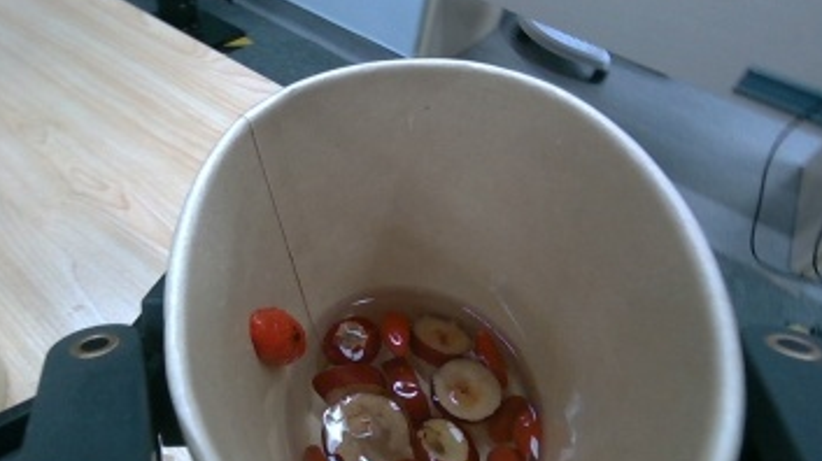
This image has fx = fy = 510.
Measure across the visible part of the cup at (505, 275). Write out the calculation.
True size: about 7.4 cm
Opposite edges: (168, 275), (720, 275)
Size in pixels = 720 - 168 = 552 px
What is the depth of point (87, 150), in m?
0.377
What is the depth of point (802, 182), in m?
1.480
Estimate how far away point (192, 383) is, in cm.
6.1
